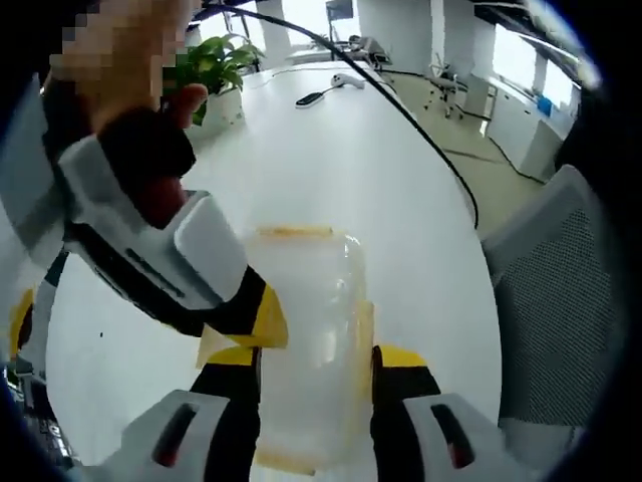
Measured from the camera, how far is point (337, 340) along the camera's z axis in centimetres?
18.6

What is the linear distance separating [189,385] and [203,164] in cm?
43.1

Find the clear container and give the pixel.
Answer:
(306, 331)

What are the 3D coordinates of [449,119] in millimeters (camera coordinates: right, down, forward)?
(1765, -1714, 2046)

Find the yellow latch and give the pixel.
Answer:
[216,346]

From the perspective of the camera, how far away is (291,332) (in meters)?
0.195

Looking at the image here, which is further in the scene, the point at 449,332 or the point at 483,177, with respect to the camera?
the point at 483,177

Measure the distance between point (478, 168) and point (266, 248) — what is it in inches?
84.91

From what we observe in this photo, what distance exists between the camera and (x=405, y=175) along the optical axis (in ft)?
0.972

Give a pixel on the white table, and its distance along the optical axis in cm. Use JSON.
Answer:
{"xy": [331, 161], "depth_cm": 33.4}

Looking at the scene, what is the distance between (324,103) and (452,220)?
0.487 m

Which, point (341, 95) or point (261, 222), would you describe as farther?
point (341, 95)

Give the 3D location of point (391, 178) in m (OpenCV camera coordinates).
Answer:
(0.111, -0.106, 0.296)

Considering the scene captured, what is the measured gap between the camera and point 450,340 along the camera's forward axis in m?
0.165

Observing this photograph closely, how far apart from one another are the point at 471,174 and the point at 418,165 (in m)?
1.739

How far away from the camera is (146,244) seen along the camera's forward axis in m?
0.042

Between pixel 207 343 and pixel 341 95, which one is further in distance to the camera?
pixel 341 95

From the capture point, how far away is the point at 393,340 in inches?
7.00

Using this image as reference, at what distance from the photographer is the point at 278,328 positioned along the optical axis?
0.106 meters

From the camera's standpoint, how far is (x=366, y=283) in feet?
0.699
